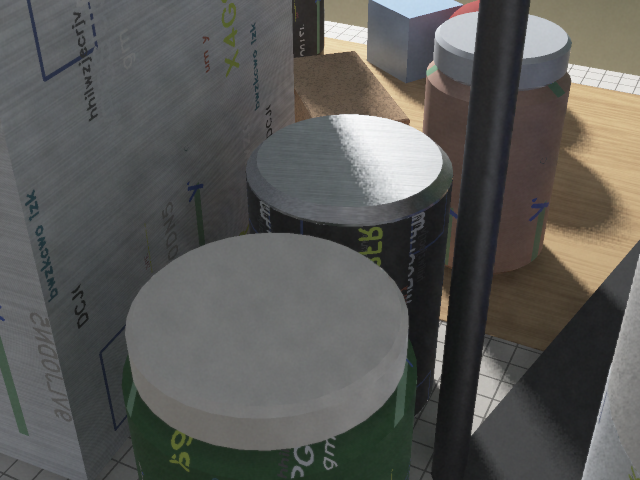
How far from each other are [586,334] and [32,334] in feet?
0.765

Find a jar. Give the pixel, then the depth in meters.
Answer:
(270, 365), 0.215 meters

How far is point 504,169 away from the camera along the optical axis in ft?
0.811

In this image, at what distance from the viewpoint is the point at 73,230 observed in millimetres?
279

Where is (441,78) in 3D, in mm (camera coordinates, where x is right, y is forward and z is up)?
(54, 388, 72)

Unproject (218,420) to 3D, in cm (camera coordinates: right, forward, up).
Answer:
(-2.4, 20.6, -4.3)

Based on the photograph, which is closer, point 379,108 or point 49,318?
point 49,318

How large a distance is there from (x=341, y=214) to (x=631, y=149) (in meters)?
0.317

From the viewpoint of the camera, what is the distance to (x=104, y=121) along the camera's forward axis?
0.282 metres

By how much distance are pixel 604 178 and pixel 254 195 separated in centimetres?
28.1

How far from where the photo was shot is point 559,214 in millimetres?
475

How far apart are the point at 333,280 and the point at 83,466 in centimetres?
13.8

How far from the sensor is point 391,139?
12.56 inches

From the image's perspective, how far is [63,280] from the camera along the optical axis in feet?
0.920

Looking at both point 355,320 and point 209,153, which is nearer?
point 355,320

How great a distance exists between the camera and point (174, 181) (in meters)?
0.333

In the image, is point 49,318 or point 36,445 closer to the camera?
point 49,318

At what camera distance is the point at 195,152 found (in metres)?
0.343
